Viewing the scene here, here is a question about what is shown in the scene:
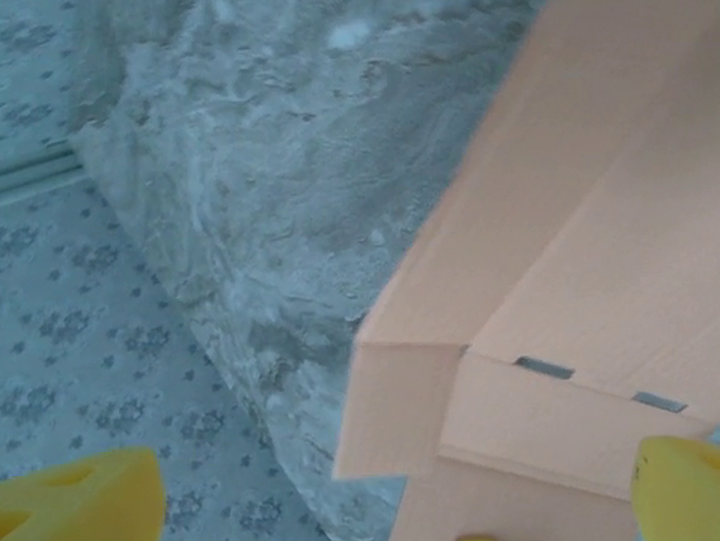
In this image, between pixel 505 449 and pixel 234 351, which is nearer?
pixel 505 449

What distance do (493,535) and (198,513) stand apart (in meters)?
0.490

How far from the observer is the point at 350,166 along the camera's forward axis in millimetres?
339

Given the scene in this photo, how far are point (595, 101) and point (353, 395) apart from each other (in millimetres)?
102

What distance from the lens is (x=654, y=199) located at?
0.451 feet

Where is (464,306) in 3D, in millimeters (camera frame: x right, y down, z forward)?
(29, 10, 162)

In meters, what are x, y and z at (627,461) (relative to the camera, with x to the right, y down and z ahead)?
(0.095, 0.068, 0.205)

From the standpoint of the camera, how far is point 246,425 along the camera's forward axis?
2.241ft

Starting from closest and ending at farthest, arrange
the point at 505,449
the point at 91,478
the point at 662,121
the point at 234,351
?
1. the point at 91,478
2. the point at 662,121
3. the point at 505,449
4. the point at 234,351

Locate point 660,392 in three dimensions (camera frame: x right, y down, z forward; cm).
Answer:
(9.9, 4.0, 19.1)

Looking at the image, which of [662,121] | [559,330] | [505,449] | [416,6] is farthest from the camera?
[416,6]

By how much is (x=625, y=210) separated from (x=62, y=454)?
0.614 m

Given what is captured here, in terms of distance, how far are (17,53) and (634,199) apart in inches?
23.08

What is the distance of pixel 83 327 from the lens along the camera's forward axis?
657mm

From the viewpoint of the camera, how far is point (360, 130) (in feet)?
1.048

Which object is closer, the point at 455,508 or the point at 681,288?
the point at 681,288

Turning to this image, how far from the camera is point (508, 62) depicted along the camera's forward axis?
23.7 cm

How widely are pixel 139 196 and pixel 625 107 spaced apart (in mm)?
547

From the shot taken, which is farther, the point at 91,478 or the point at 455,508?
the point at 455,508

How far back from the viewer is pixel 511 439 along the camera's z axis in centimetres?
20.3

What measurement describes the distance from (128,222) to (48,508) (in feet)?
2.016

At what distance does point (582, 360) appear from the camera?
0.183 m

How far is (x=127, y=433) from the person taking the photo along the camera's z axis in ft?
2.068
